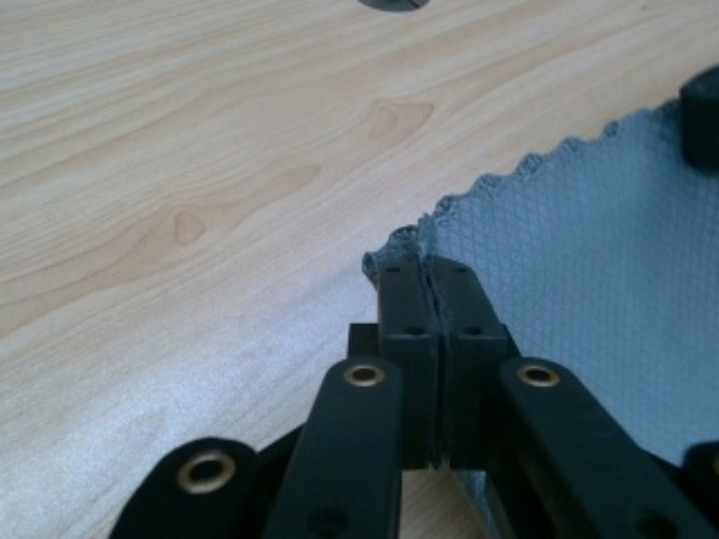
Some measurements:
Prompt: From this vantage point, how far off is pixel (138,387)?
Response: 15.3 centimeters.

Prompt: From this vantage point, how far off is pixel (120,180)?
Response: 19.2 centimeters.

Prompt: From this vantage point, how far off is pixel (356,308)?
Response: 17.3 centimeters.

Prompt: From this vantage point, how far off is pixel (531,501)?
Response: 6.3 centimeters.

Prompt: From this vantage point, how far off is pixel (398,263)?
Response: 10.0 centimeters.

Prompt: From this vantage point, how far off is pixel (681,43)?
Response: 27.9 centimeters.

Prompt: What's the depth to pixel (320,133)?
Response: 21.5 centimeters.

